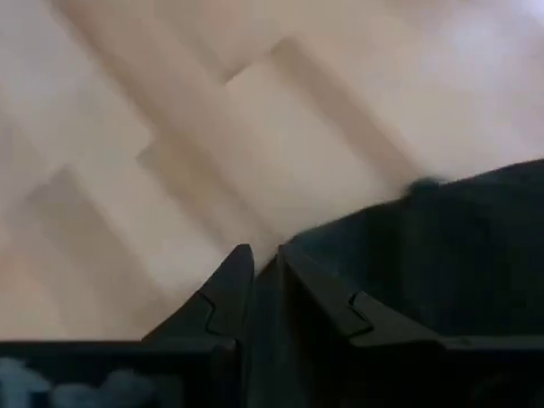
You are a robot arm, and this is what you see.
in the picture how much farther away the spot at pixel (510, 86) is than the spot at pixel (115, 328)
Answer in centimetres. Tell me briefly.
The gap is 3 centimetres.
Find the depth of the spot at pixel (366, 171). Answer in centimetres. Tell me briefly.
Roughly 18 centimetres from the viewpoint.
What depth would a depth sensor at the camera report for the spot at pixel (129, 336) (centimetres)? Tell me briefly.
16 centimetres from the camera.
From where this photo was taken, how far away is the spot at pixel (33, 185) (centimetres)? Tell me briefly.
The spot at pixel (33, 185) sits about 17 centimetres away.
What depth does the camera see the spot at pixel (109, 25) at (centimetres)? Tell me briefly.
19 centimetres from the camera.
